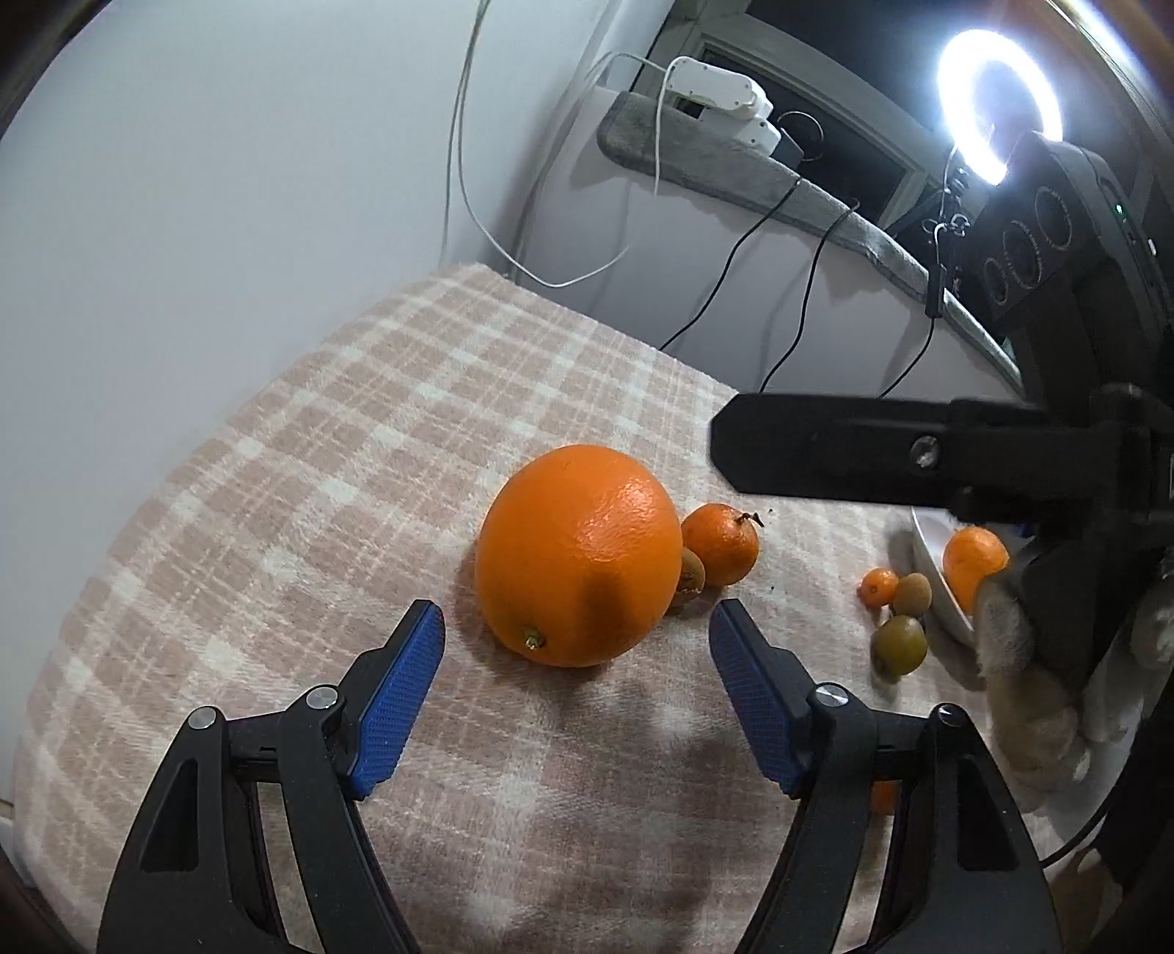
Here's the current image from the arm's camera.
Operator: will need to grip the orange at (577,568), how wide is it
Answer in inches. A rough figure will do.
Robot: 2 in
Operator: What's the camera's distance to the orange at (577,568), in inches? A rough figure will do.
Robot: 4 in
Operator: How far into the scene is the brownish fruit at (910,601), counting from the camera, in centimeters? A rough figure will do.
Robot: 20 cm
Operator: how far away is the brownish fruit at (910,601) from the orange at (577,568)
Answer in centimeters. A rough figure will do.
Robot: 21 cm
